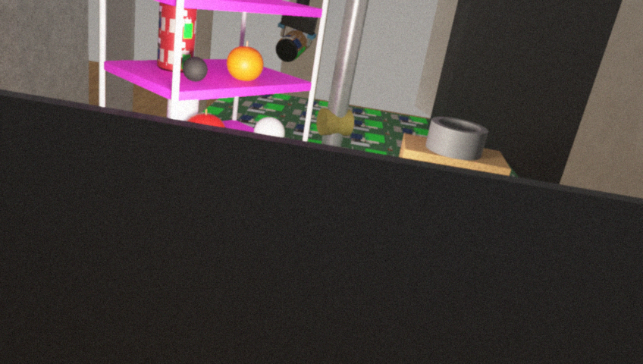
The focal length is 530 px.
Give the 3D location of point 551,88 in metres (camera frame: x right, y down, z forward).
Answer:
(0.809, -0.329, 1.870)

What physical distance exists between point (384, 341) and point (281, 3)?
2.195 ft

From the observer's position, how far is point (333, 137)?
1.55 m

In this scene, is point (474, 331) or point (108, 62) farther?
point (108, 62)

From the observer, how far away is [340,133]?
1.55 meters

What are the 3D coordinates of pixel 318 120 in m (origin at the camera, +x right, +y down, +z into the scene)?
(-0.008, -0.182, 1.562)

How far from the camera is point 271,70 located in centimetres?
115.0

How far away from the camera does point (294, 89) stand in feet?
3.45

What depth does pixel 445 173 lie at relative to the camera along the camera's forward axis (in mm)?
544

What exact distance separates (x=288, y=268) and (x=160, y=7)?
59.3 centimetres

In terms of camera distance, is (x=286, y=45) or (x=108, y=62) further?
(x=286, y=45)

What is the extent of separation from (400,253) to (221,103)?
5.139 ft

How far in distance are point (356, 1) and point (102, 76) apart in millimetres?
706

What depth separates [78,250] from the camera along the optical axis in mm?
608

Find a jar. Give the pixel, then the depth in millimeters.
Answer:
(292,45), 1783 millimeters

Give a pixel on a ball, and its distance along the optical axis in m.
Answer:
(195, 69), 0.909 m

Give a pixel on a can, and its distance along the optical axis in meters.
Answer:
(169, 34), 0.951 meters

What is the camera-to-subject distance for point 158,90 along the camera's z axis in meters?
0.88

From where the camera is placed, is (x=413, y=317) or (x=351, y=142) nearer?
(x=413, y=317)

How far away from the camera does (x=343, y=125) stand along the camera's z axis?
153.1 cm
